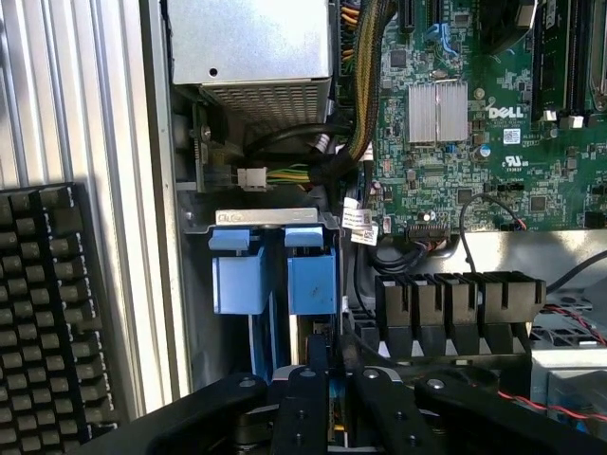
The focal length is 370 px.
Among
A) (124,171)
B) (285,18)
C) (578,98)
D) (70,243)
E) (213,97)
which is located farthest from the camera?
(124,171)

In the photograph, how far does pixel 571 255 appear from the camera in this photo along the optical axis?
311 mm

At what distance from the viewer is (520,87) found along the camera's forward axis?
0.285m

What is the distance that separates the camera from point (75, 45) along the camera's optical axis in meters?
0.313

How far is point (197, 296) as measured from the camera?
175mm

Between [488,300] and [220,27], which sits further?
[488,300]

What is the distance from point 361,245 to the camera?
0.306 metres

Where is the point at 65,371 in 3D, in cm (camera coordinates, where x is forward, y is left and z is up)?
(31.1, 20.0, -11.8)

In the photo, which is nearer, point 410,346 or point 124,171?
point 410,346

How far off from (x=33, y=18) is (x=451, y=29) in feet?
1.125

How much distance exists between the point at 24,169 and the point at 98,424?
23.5 centimetres

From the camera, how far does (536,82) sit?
280mm

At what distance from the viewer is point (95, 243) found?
0.326 meters

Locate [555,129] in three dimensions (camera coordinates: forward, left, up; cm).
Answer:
(28.7, -19.6, 8.0)

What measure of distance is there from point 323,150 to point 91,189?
207 mm

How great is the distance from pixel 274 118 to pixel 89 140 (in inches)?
7.91

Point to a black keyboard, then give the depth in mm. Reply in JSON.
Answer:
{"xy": [48, 312], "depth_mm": 305}

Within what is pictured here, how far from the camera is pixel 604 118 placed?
0.940 ft
